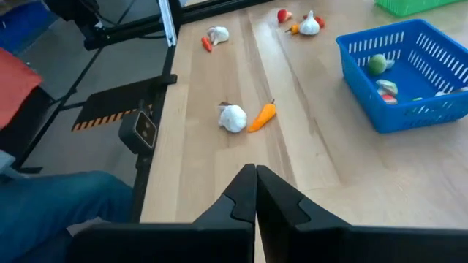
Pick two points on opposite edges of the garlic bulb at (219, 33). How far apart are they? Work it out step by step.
Physical size ≈ 4.1 cm
Endpoints: (209, 37), (227, 30)
Size in pixels = √((227 - 209)² + (37 - 30)²) = 19 px
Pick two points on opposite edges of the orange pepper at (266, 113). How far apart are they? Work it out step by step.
Physical size ≈ 4.8 cm
Endpoints: (254, 131), (273, 104)
Size in pixels = √((273 - 254)² + (131 - 104)²) = 33 px
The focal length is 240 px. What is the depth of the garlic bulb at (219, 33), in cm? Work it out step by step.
Distance = focal length · physical size / size in pixels = 240 · 4.1 / 19 = 51.8 cm
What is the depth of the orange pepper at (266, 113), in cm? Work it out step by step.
Distance = focal length · physical size / size in pixels = 240 · 4.8 / 33 = 34.9 cm
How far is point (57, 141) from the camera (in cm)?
178.7
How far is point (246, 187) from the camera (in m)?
0.080
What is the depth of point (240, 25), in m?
0.556
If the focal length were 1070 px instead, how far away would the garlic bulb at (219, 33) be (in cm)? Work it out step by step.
Distance = focal length · physical size / size in pixels = 1070 · 4.1 / 19 = 230.9 cm
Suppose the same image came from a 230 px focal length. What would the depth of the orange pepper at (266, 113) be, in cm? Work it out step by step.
Distance = focal length · physical size / size in pixels = 230 · 4.8 / 33 = 33.5 cm
